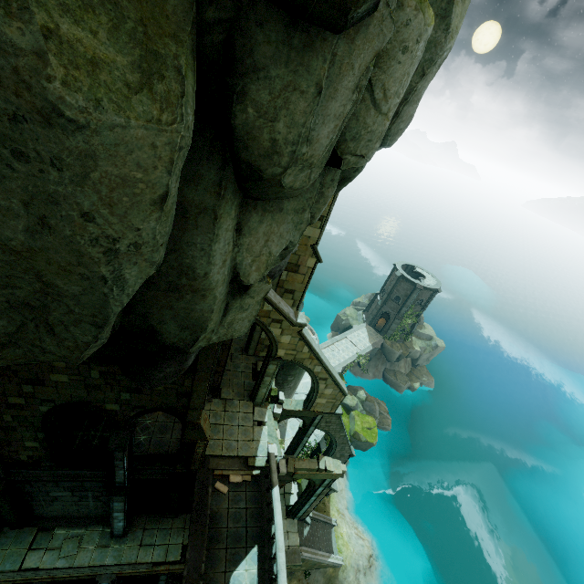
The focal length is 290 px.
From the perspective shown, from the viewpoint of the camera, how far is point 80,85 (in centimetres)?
233

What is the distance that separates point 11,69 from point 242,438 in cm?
1832

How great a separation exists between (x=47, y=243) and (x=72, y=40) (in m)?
1.97

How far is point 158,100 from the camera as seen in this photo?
2.77 meters

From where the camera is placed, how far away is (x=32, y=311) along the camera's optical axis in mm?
4078

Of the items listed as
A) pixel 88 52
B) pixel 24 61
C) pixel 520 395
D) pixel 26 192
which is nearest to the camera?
pixel 24 61

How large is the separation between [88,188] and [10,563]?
2355 centimetres

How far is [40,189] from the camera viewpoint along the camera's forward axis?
2838mm

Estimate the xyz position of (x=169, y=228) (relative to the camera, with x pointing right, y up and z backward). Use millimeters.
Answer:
(-1681, 869, -4000)

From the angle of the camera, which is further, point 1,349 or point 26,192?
point 1,349

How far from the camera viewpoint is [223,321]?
7691 mm

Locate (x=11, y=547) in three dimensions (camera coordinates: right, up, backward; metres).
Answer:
(-15.21, -13.82, -15.83)

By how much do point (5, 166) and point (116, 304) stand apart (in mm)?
1859

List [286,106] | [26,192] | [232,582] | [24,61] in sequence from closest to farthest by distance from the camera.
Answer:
1. [24,61]
2. [26,192]
3. [286,106]
4. [232,582]

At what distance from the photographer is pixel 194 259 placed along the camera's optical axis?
5.21 meters

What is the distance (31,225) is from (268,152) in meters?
2.82

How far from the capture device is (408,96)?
23.2 ft

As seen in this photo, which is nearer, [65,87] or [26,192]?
[65,87]

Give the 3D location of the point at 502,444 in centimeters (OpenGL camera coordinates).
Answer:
(3482, -2530, -4834)

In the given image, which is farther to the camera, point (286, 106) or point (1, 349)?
point (1, 349)

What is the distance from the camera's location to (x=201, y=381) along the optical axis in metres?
11.3

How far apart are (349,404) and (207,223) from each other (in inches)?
1348

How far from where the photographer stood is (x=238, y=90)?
3225 millimetres
